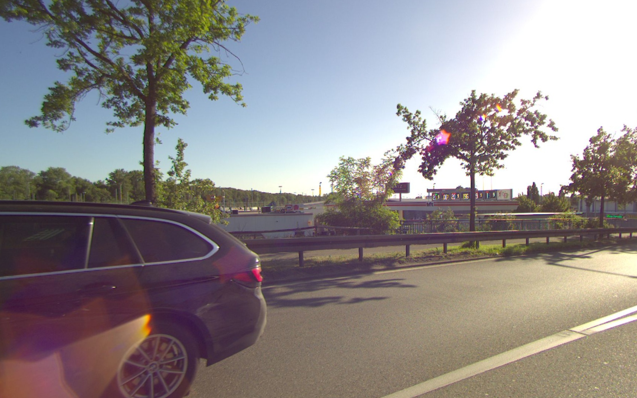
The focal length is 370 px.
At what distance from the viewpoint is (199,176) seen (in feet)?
38.2

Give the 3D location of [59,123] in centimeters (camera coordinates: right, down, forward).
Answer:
(-546, -153, 794)

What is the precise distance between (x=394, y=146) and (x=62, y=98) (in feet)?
35.5

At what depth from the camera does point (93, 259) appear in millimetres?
2909

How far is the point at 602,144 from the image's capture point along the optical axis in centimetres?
2183

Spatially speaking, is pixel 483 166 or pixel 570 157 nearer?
pixel 483 166

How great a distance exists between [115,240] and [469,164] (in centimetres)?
1426

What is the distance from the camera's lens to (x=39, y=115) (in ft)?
24.3

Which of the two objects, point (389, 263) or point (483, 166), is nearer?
point (389, 263)

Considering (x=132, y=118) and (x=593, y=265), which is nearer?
(x=132, y=118)

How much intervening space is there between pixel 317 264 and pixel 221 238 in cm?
98

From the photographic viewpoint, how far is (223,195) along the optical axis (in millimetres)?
38706

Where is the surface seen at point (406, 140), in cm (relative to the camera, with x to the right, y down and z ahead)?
(340, -216, 1431)

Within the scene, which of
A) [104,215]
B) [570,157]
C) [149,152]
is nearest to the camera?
[104,215]

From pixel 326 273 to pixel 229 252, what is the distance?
102 cm

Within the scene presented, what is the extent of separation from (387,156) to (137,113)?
11260mm

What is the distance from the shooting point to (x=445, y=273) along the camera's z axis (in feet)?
28.8

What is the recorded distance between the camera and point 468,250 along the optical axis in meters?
12.5

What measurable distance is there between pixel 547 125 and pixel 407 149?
16.3ft

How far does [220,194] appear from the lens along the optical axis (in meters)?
36.4

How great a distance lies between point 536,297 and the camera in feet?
21.1

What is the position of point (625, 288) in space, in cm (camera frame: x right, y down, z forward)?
(649, 182, 772)

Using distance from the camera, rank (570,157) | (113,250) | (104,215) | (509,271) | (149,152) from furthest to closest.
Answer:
1. (570,157)
2. (509,271)
3. (149,152)
4. (113,250)
5. (104,215)
